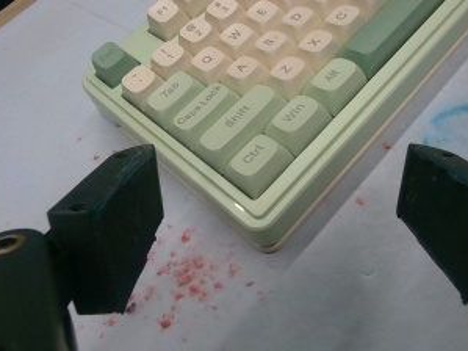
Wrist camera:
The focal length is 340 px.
The keyboard located at (x=262, y=86) doesn't move. Which direction in the frame, up or down, does the Ctrl key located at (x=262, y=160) have to travel to reach it?
=> up
Would the Ctrl key be narrow enough for fingers opened to 10mm?
=> nope
